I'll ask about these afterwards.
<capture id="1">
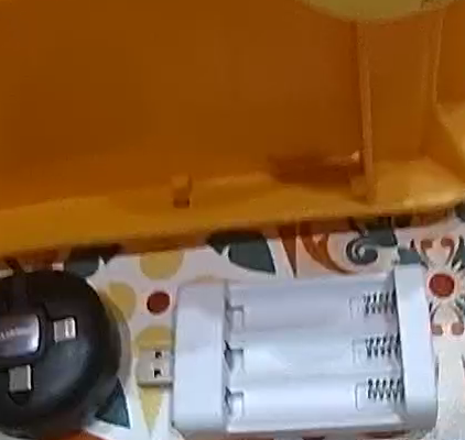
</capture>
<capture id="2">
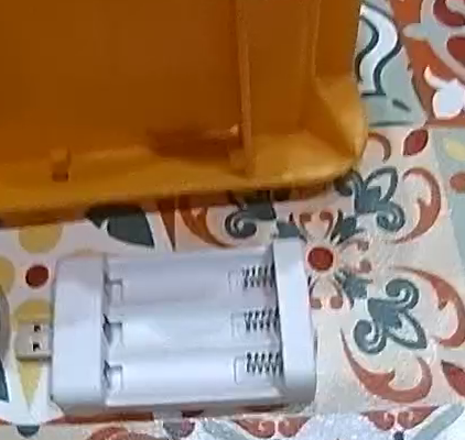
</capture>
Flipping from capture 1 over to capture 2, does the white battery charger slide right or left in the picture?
Left.
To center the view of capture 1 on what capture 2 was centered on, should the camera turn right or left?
Right.
